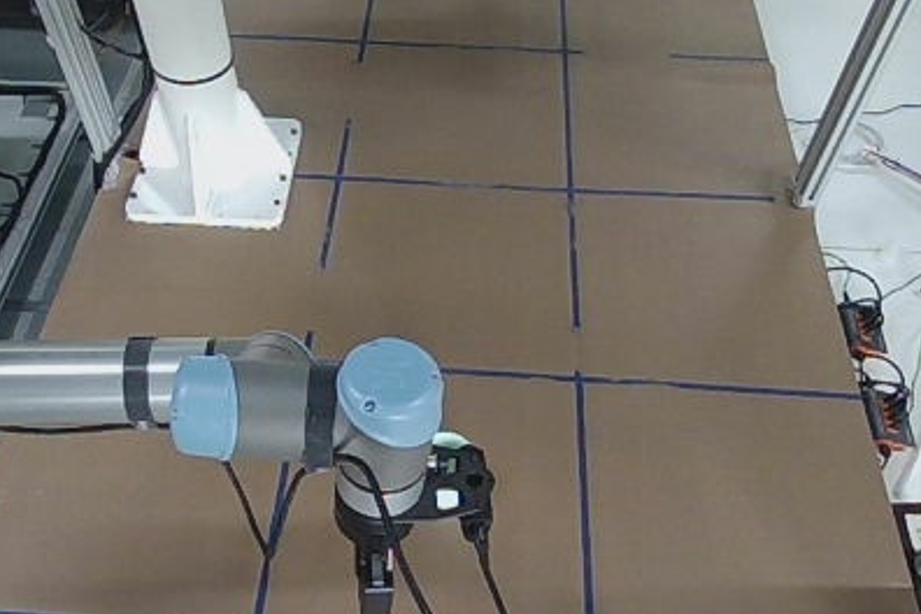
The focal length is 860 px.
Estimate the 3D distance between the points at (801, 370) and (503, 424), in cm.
44.7
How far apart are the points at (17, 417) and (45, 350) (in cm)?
6.2
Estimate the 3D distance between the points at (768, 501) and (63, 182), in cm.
230.9
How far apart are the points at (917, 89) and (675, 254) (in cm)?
86.7
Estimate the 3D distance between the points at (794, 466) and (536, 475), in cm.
34.8
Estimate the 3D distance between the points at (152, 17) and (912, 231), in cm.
134.2
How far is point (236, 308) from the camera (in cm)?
131.4
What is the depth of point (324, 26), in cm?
174.1
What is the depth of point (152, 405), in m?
0.73
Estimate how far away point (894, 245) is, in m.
1.51
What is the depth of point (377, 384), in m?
0.60
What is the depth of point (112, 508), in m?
1.12
